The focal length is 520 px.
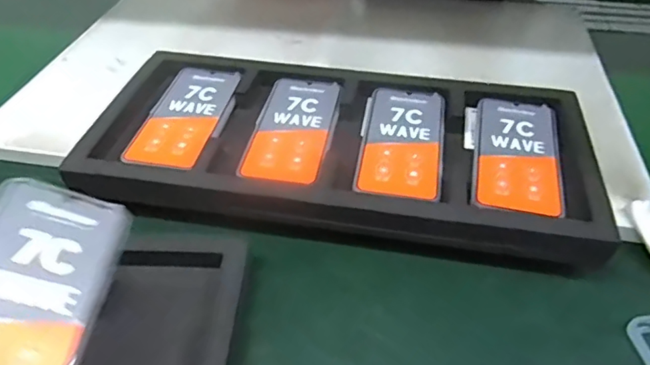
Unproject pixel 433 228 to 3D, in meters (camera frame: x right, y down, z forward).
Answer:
(0.092, 0.038, 0.439)

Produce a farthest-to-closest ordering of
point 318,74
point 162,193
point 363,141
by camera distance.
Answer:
point 318,74 > point 363,141 > point 162,193

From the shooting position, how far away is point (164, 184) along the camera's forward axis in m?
0.453

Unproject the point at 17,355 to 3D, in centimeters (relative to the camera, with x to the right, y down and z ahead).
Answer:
(-17.4, 9.8, 29.5)

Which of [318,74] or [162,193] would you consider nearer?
[162,193]

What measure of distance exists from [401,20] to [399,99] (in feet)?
1.081

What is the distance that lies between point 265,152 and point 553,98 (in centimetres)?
30.9

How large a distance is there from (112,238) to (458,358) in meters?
0.262

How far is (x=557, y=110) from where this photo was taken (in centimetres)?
53.9

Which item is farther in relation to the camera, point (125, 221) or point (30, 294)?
point (125, 221)

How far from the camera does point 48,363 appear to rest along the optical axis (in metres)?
0.300

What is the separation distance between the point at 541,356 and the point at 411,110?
26.9 centimetres

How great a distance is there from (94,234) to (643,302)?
0.428 m

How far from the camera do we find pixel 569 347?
0.397m

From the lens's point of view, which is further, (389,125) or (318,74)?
(318,74)

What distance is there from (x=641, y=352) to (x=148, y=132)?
1.547 feet

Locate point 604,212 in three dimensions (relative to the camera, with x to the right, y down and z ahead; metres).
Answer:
(0.231, 0.025, 0.430)

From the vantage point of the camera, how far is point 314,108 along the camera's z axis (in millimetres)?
555

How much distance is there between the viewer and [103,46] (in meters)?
0.690

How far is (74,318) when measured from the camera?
0.318 meters

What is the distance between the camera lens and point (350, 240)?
45.6 centimetres

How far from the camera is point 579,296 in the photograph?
16.77 inches

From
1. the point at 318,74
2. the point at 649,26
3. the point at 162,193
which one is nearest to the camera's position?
the point at 162,193
